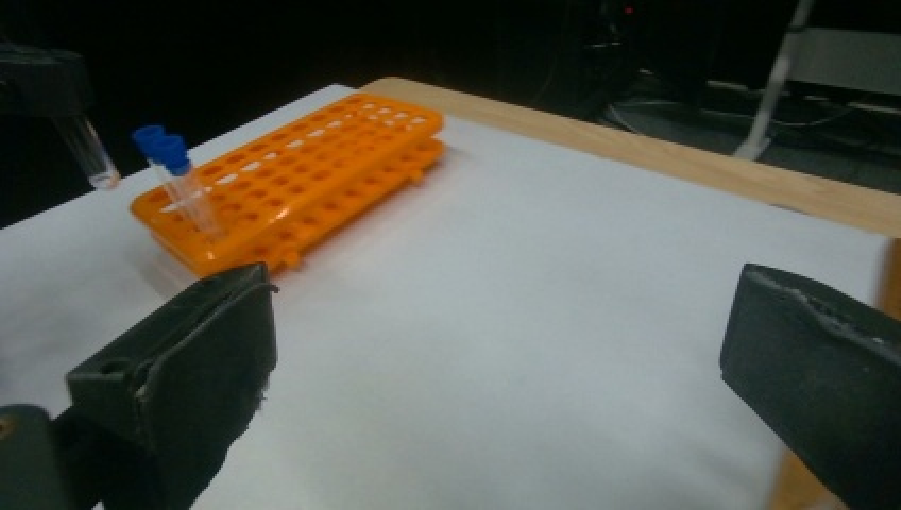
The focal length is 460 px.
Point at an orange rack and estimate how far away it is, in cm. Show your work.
Pixel: (296, 183)
Opposite edges: (171, 252), (441, 123)
Apparent size = √((441 - 171)² + (252 - 123)²) = 299 px
Real size ≈ 23.8 cm
Depth = focal length · real size / apparent size = 460 · 23.8 / 299 = 36.6 cm
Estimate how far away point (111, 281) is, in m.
0.357
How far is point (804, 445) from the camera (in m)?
0.069
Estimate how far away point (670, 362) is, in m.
0.257
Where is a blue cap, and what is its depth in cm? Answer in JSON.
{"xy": [166, 147], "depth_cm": 25.8}
